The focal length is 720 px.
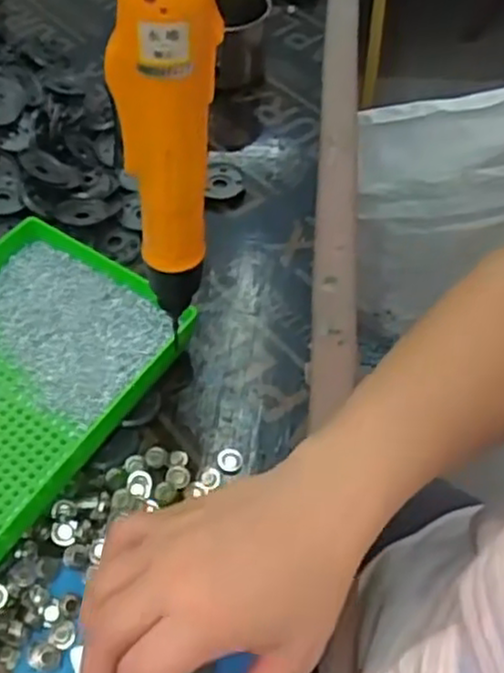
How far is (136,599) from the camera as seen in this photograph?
308mm

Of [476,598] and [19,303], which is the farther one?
[19,303]

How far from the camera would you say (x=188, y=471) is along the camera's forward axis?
441mm

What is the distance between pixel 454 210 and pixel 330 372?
391mm

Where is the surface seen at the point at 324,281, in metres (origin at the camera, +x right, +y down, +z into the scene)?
(0.050, -0.040, 0.530)

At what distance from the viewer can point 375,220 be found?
33.10 inches

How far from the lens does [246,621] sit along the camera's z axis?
0.302m

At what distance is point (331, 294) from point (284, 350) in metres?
0.055

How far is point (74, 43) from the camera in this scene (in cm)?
71.9

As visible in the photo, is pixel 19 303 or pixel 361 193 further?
pixel 361 193

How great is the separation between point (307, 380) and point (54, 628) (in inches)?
8.64

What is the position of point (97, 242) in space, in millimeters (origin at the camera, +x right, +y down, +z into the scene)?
(-120, -73, 545)

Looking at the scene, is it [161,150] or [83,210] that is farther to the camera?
[83,210]

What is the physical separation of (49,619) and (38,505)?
0.199ft

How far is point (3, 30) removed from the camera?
74.5 cm

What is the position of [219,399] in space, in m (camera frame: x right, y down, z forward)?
(-0.023, 0.041, 0.475)

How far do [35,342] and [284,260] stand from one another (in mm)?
201

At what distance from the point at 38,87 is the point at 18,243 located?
0.191 meters

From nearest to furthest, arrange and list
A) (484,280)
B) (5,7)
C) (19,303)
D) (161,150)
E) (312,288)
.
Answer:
(161,150), (484,280), (19,303), (312,288), (5,7)

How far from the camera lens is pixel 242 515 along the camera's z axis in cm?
32.9

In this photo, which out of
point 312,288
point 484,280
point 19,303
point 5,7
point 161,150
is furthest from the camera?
point 5,7

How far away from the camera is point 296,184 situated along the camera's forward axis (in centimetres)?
61.1

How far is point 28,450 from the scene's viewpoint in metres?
0.420
